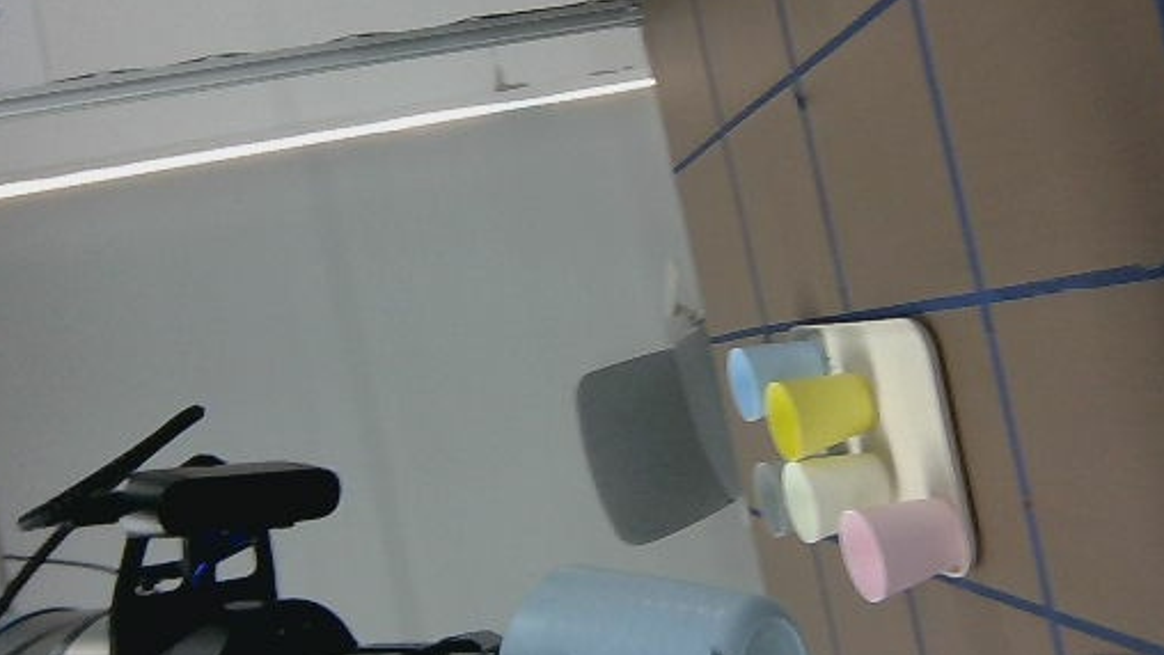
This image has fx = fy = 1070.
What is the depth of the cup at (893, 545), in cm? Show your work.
True size ≈ 10.4 cm
Endpoints: (844, 562), (961, 523)
Size in the image = √((961 - 844)² + (562 - 523)²) = 123 px
Depth = focal length · true size / size in the image = 1070 · 10.4 / 123 = 90.5 cm
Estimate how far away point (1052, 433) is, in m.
0.730
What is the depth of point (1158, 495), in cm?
63.8
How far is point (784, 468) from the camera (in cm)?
112.1
